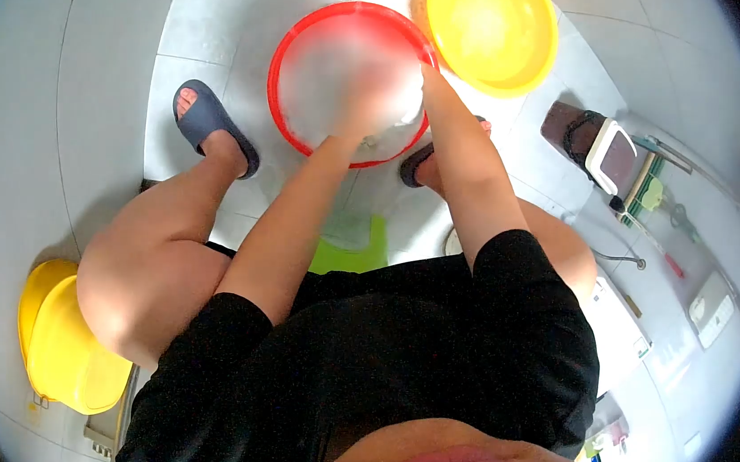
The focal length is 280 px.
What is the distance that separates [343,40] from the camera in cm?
39.9

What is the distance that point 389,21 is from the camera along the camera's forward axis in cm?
40.1

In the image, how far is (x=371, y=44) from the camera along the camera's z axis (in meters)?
0.402

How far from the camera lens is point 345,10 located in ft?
1.265

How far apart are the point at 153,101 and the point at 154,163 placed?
169mm

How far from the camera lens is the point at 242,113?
22.35 inches

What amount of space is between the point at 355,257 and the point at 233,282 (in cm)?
46.6

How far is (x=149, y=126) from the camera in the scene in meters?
0.502

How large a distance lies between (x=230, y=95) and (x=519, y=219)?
25.30 inches

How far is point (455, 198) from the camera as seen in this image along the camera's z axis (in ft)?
1.245

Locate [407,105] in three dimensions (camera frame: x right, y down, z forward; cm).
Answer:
(7.2, -23.3, 47.0)

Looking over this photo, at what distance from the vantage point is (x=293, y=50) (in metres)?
0.411

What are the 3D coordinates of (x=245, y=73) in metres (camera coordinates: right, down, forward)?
(-0.285, -0.363, 0.513)

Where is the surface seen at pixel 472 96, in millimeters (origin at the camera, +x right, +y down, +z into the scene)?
(298, -376, 673)

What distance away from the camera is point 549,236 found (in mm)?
381

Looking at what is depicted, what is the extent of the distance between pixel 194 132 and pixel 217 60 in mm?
178
